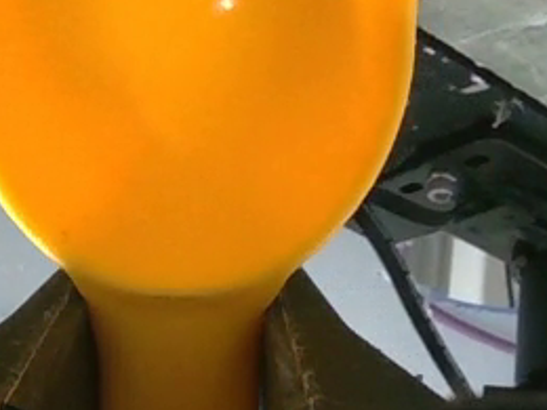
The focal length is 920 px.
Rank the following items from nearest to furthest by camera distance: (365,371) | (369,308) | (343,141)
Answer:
1. (365,371)
2. (343,141)
3. (369,308)

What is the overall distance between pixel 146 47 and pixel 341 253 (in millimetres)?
358

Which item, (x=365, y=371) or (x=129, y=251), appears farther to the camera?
(x=129, y=251)

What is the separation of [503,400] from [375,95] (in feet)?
0.26

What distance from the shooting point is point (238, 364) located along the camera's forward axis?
12.3 cm

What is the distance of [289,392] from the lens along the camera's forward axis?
0.09m

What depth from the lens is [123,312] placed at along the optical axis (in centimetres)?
11.8

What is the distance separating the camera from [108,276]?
115 millimetres

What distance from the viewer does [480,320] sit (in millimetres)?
493

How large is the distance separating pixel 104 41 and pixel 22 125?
1.6 centimetres

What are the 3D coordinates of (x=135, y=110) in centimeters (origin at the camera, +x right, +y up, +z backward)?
(-1.7, 1.1, -10.8)

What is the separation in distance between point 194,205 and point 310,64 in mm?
22

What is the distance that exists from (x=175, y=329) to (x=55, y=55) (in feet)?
0.12

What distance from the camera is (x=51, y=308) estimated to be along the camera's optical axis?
0.11m

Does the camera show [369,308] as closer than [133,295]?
No

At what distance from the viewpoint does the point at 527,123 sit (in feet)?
1.09

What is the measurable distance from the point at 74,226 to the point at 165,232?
0.038 feet

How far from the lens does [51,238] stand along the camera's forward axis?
115 millimetres

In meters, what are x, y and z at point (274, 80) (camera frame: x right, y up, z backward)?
(0.000, 0.015, -0.108)

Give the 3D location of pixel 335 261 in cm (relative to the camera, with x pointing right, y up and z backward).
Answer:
(3.1, -2.8, -47.0)

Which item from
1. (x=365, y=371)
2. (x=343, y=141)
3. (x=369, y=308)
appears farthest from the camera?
(x=369, y=308)

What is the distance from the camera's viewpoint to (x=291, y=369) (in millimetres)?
94
